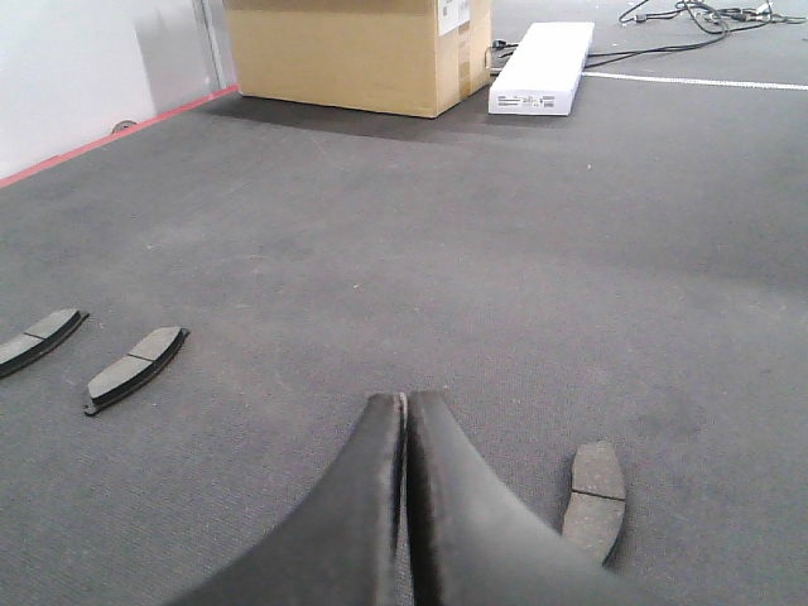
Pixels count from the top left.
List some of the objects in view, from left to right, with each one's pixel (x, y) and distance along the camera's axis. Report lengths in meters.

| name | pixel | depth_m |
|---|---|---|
| gray curved block | [42, 337] | 0.577 |
| gray curved block | [133, 371] | 0.527 |
| cardboard box | [409, 57] | 1.058 |
| white rectangular box | [542, 76] | 1.115 |
| gray curved block | [594, 518] | 0.376 |

